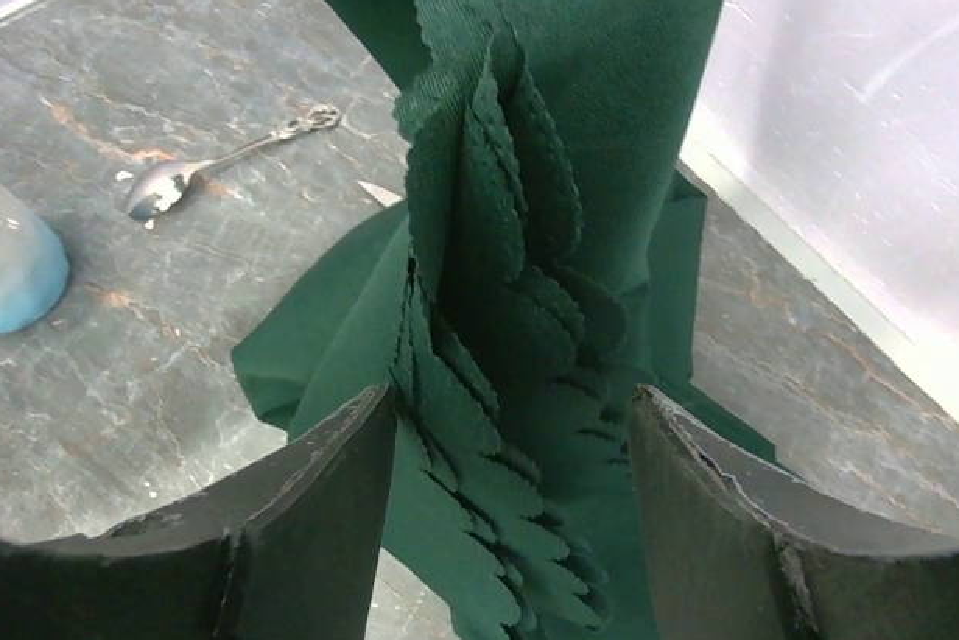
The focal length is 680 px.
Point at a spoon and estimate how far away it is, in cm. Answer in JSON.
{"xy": [164, 181], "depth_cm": 47.3}
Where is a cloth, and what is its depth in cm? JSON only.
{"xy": [498, 298], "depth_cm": 12.9}
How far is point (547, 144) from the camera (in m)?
0.115
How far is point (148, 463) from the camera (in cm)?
40.2
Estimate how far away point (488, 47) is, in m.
0.108
